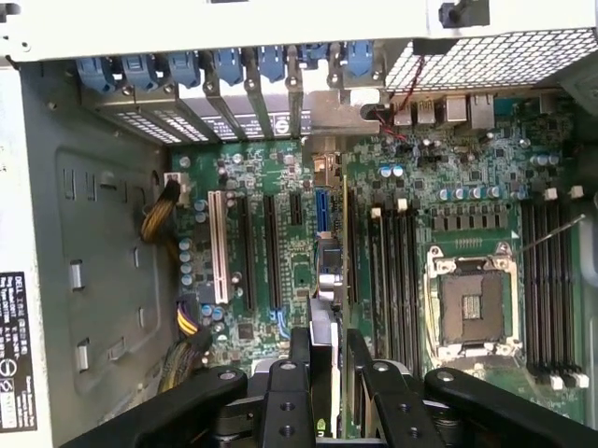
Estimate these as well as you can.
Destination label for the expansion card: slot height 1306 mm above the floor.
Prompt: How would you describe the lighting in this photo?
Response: The scene is brightly lit, with the white case edges appearing very bright.

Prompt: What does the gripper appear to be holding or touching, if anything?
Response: A thin card seen edge-on

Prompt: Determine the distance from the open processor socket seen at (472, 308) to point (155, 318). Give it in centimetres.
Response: 24.2 cm

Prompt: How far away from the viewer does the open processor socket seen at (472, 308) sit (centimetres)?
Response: 29.3 cm

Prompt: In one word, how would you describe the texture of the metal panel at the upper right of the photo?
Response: Mesh

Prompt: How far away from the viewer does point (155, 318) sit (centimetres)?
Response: 25.6 cm

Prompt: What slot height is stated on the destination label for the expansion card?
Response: The stated slot height is 1306 mm above the floor.

